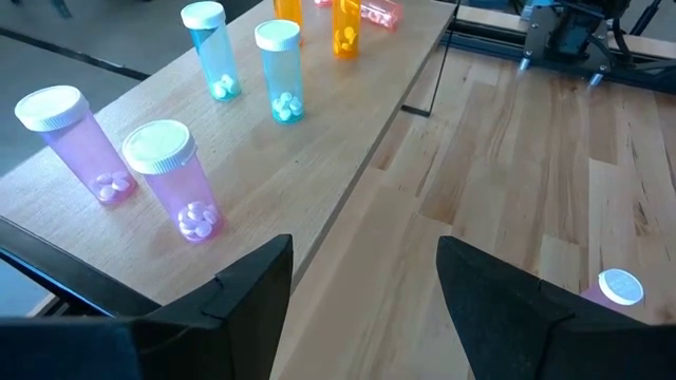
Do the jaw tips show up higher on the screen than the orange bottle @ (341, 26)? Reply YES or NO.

NO.

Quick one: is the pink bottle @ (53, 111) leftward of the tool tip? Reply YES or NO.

YES

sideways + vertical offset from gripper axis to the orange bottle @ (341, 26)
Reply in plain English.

It's 1.0 centimeters left and 8.8 centimeters up.

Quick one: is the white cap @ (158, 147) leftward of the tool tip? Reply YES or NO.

YES

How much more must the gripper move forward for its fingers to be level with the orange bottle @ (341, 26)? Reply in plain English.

21.2 centimeters or so.

